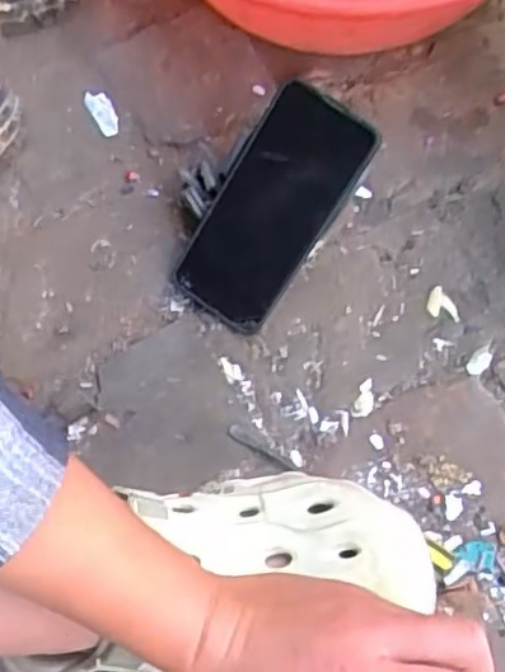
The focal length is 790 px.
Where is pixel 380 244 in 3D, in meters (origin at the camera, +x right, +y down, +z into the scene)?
(0.092, -0.065, 0.579)

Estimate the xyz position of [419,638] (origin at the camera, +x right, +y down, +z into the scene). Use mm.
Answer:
(67, 121, 311)

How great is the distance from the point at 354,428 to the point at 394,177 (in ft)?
0.630

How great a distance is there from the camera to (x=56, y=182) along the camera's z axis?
603 mm

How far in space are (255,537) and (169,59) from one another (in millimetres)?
392

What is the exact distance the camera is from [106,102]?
61.4cm

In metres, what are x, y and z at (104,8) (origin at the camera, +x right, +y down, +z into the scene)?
(-0.117, -0.258, 0.646)

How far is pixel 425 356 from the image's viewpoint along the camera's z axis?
0.547 m

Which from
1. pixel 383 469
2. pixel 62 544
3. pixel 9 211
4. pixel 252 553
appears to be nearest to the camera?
pixel 62 544

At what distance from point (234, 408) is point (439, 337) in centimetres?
15.0

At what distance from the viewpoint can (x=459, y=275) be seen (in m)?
0.568

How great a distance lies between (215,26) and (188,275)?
20.5 cm

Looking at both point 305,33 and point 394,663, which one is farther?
point 305,33

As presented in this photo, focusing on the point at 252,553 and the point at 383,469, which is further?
the point at 383,469

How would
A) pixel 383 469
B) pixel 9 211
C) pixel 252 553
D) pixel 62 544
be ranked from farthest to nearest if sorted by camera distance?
pixel 9 211
pixel 383 469
pixel 252 553
pixel 62 544

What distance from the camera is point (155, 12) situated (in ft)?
2.097

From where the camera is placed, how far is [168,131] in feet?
1.994

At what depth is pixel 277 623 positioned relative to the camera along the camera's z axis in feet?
1.074

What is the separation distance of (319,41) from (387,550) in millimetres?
356

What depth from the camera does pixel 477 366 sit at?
543 mm

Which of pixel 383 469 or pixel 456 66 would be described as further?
pixel 456 66

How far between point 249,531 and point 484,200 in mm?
318

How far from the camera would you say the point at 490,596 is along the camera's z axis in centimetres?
49.3
